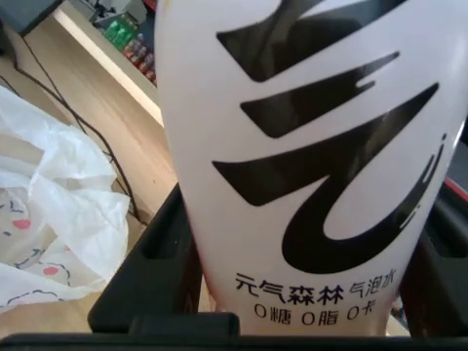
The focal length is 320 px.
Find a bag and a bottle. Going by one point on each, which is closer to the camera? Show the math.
Bag: pixel (20, 248), depth ~ 32.8 cm
Bottle: pixel (315, 92), depth ~ 5.2 cm
Comparison: 5.2 < 32.8
Closer to the camera: bottle
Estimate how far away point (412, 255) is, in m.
0.087
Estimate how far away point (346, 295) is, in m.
0.075
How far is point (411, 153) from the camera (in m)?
0.059
